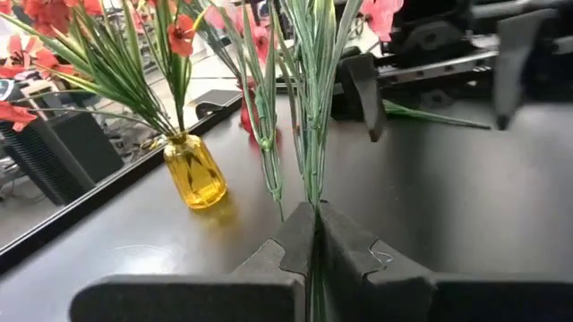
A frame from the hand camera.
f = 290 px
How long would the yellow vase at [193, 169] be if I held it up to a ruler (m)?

about 0.104 meters

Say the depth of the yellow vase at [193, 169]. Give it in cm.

about 38.3 centimeters

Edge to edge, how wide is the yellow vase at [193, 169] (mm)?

about 57 millimeters

